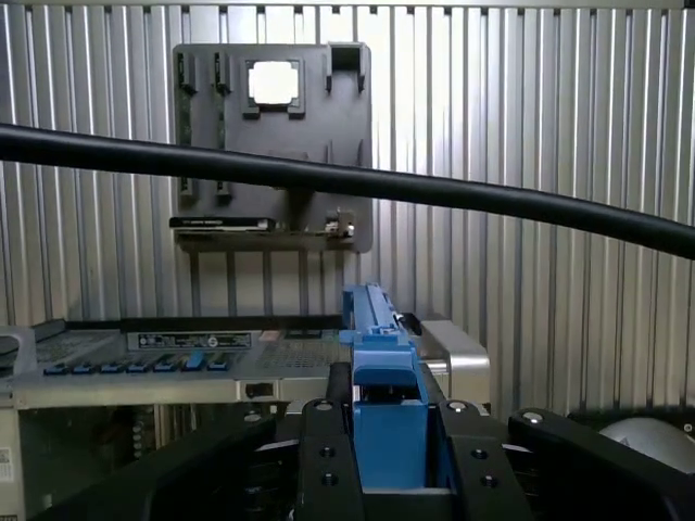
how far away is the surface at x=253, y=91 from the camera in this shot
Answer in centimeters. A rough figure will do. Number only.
43
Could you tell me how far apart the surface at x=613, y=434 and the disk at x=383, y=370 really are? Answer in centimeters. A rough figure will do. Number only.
49
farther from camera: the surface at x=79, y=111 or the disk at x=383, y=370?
surface at x=79, y=111
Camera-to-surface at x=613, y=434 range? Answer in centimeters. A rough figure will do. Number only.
48
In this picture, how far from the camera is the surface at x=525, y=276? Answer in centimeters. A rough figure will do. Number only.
48
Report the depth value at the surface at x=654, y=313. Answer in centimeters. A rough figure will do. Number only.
49
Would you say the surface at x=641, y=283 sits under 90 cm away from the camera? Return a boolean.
true
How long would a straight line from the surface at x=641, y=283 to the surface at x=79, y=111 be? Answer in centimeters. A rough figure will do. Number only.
65
